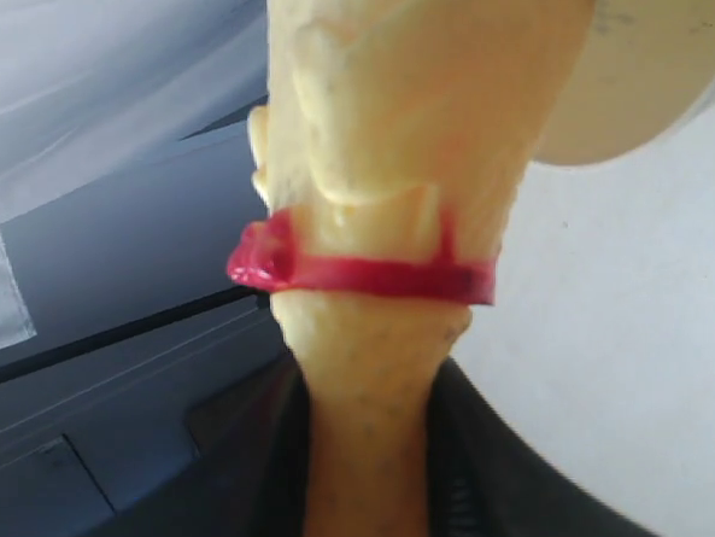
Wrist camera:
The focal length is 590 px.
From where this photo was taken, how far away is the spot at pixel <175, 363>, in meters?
Approx. 1.379 meters.
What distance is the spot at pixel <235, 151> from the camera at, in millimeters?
Approx. 988 millimeters.
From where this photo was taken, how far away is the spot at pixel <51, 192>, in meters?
Approx. 0.672 meters.
